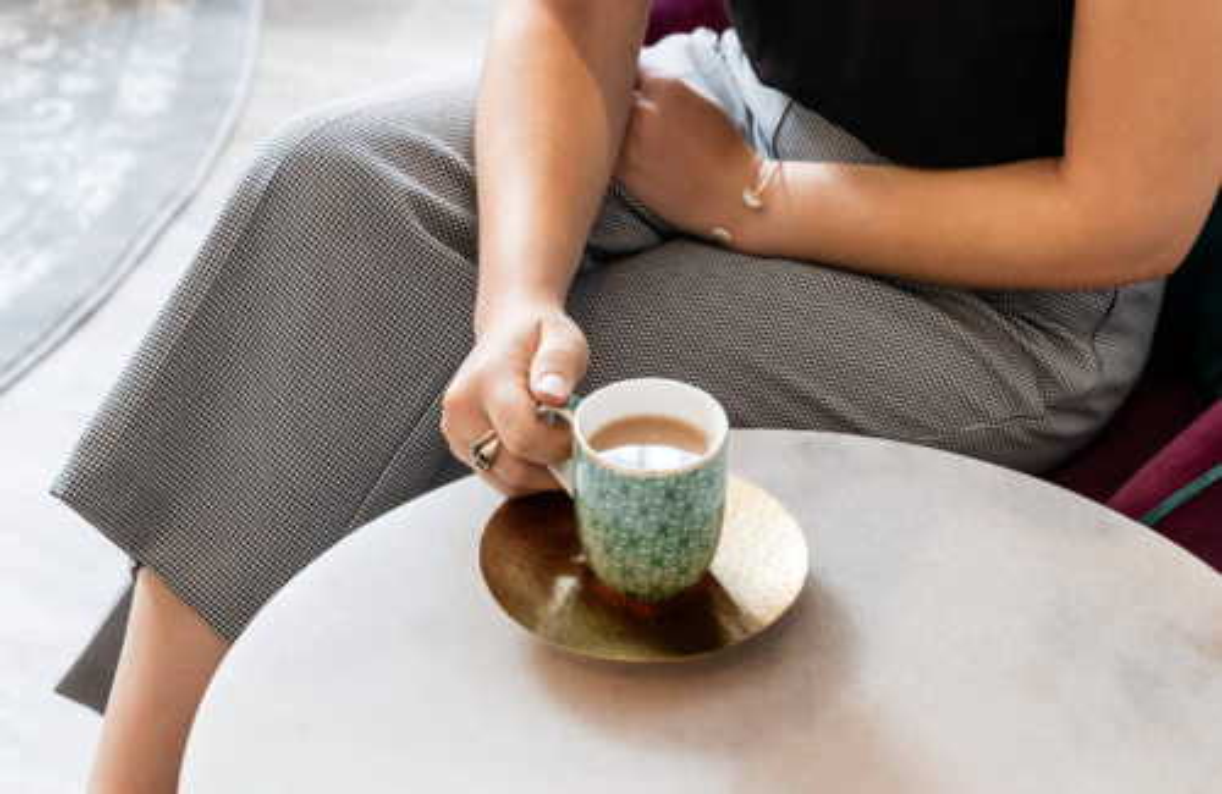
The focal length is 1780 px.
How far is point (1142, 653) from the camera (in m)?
0.898
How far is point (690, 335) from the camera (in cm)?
111.1
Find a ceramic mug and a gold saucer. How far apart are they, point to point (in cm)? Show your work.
Ceramic mug: at (639, 502), depth ≈ 87.1 cm
Gold saucer: at (624, 636), depth ≈ 90.1 cm
Offset in the image plane ≈ 7.0 cm
Depth offset = 90.1 − 87.1 = 3.0 cm
Straight-line distance = √(offset in the image plane² + depth offset²) = √(7.0² + 3.0²) = 7.6 cm
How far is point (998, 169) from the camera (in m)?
1.092
